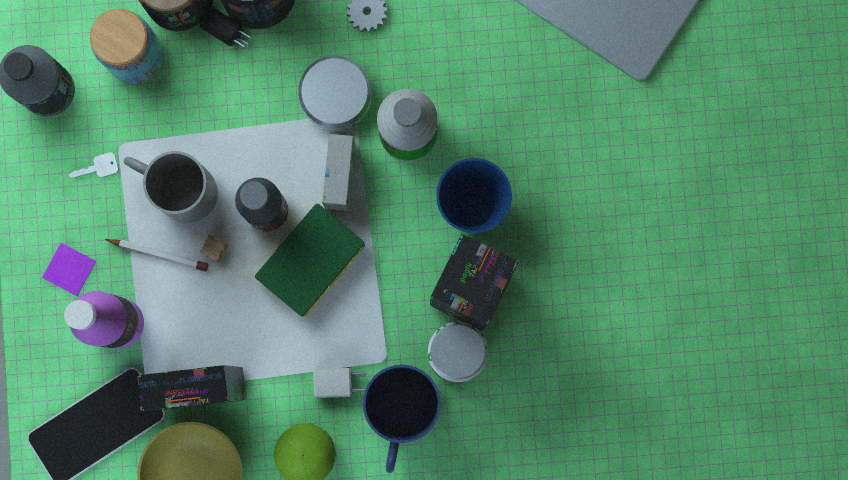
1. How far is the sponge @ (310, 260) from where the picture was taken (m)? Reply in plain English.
Close to 1.96 meters.
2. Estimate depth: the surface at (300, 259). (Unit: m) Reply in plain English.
The camera is 1.96 meters from the surface at (300, 259).
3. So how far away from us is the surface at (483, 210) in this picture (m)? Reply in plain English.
Roughly 1.99 meters.
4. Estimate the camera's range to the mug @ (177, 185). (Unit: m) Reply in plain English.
1.99 meters or so.
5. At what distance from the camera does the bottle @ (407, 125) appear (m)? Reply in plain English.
Maybe 1.84 meters.
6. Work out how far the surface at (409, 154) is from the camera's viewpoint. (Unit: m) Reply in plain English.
The surface at (409, 154) sits about 1.93 meters away.
